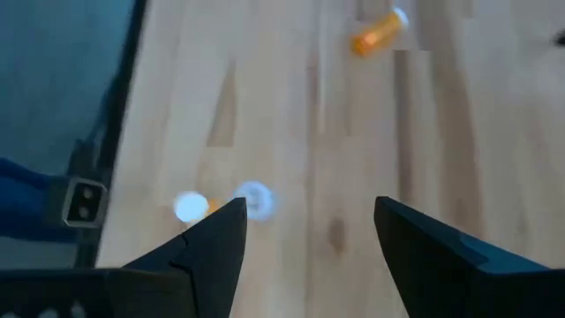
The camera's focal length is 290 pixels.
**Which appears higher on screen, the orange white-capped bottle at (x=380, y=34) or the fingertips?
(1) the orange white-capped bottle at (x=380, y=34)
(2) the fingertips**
(1)

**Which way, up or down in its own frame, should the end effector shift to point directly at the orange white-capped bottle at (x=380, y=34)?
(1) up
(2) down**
(1)

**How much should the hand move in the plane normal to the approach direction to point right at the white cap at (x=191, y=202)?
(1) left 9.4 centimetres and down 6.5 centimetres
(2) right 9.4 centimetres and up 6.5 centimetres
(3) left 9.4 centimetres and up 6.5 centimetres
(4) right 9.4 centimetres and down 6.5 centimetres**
(1)

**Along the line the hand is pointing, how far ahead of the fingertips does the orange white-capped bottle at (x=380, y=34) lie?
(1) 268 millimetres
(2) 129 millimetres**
(1)

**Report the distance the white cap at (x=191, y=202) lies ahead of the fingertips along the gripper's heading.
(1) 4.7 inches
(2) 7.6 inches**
(1)

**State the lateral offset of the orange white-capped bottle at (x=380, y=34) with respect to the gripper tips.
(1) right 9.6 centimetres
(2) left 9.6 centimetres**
(1)

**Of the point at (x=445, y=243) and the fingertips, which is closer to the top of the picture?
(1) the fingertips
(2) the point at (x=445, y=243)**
(1)

